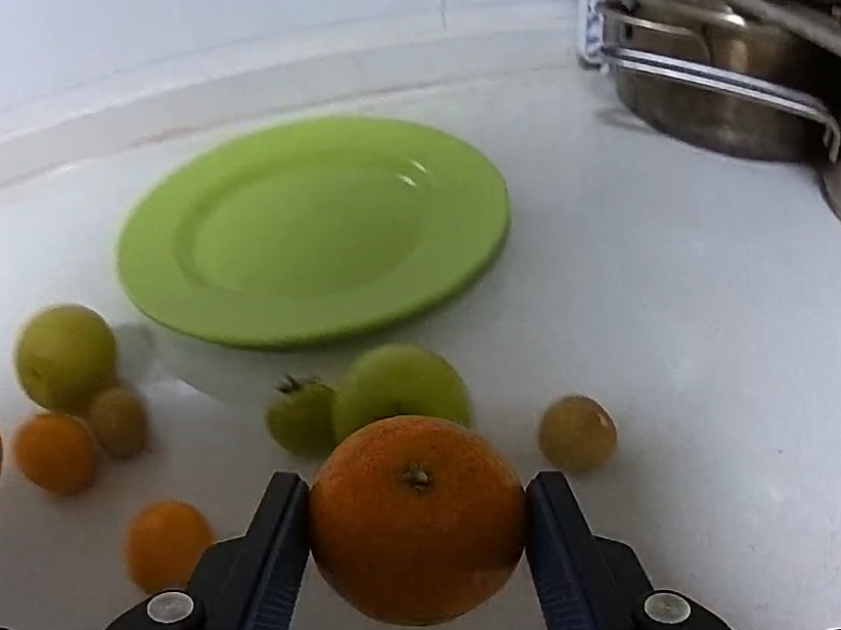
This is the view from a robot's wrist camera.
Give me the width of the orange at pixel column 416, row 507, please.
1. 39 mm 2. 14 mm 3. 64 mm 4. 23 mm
1
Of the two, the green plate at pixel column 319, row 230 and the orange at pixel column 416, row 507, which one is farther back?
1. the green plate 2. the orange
1
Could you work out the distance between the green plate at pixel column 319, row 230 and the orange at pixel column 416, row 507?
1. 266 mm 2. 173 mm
1
